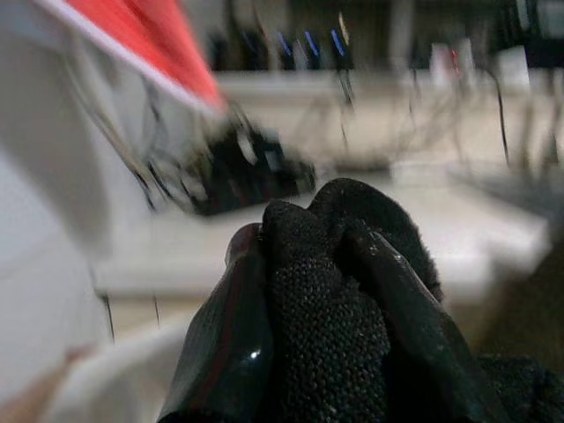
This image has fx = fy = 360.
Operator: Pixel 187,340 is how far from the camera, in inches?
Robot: About 2.7 in
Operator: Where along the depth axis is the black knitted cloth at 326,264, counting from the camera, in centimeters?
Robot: About 7.2 cm
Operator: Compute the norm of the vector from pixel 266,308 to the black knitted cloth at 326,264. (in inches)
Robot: About 0.6 in
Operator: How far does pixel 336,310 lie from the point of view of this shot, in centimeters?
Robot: About 6.3 cm
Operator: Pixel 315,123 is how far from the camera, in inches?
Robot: About 32.8 in
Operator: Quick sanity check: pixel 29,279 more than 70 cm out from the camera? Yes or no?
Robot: No
